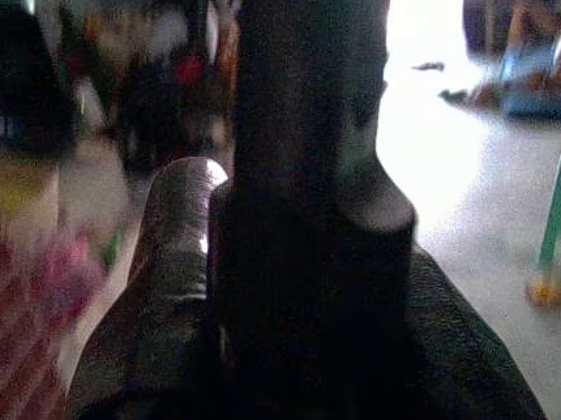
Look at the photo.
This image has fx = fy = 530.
- Need depth of point x=184, y=311 from the camera.
- roughly 64 mm
- How distant is point x=320, y=395 from point x=295, y=401?
- roughly 3 mm
- Find the distance between point x=165, y=308 and the camera.
- roughly 63 mm
- Q: distance between point x=165, y=308 and point x=436, y=320?
- roughly 32 mm
- Give me the depth of point x=195, y=268.
- roughly 69 mm
- How far back from the lens is point x=295, y=401?
- roughly 61 mm
- Need to know the nearer one: point x=436, y=320 or point x=7, y=309.
- point x=436, y=320
